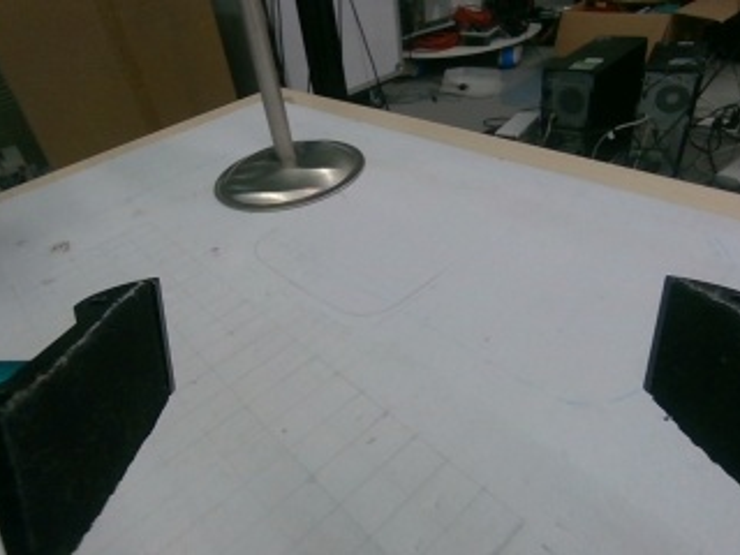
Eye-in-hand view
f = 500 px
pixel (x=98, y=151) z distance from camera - 1.776 metres
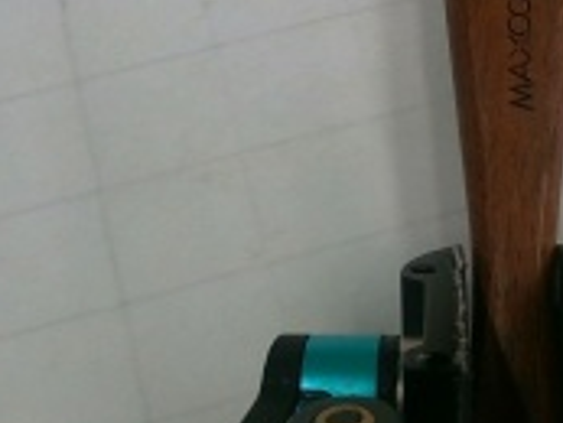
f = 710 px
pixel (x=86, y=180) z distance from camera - 0.127 metres
